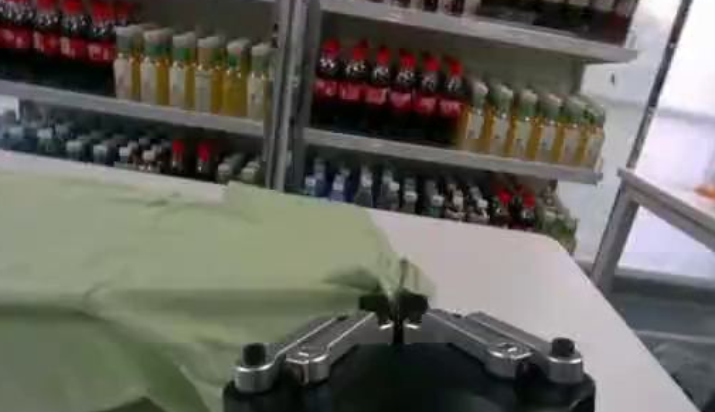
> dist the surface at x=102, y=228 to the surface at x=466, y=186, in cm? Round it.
approx. 124 cm
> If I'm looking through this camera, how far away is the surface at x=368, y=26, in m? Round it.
approx. 1.50 m
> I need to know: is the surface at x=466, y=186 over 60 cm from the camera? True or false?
true
